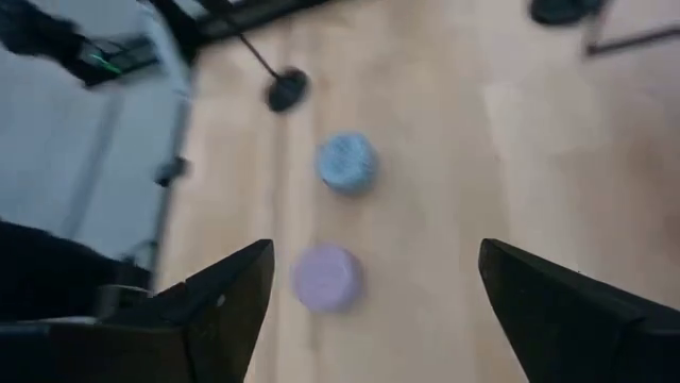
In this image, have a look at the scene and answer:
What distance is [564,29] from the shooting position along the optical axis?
1.163ft

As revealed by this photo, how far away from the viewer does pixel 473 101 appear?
1.194 ft

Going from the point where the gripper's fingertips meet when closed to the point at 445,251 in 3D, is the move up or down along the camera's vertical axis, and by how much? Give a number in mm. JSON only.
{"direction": "down", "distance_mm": 36}

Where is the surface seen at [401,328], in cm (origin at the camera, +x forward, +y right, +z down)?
(30.7, 5.4, 12.2)

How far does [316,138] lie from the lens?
16.74 inches

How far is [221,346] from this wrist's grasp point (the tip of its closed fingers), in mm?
53

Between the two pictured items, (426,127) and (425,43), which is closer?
(426,127)

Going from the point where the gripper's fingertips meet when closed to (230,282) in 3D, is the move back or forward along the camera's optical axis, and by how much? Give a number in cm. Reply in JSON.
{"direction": "back", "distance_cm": 3.4}

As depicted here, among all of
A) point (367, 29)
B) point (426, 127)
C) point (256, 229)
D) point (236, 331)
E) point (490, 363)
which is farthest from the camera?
point (367, 29)

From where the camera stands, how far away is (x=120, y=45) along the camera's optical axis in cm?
67.2

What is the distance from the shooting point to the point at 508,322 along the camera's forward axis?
0.298ft

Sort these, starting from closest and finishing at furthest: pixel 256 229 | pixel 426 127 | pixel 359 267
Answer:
1. pixel 359 267
2. pixel 426 127
3. pixel 256 229

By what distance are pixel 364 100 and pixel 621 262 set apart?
295mm

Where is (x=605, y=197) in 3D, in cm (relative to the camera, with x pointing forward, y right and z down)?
(28.5, 22.1, 0.4)

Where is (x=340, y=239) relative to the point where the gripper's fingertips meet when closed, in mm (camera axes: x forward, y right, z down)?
(253, -11, 32)

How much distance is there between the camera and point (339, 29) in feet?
1.584

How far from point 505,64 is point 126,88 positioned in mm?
643

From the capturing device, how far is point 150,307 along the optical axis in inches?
2.48

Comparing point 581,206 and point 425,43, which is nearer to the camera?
point 581,206

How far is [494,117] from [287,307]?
0.289m

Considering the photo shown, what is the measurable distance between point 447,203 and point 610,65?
202 millimetres

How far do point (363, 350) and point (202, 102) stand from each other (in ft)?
1.428

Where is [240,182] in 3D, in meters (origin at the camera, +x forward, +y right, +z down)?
(0.445, -0.130, -0.013)

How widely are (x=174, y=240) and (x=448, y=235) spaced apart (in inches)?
13.61

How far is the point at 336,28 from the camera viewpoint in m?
0.486

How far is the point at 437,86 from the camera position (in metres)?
0.388

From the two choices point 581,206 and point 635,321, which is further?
point 581,206
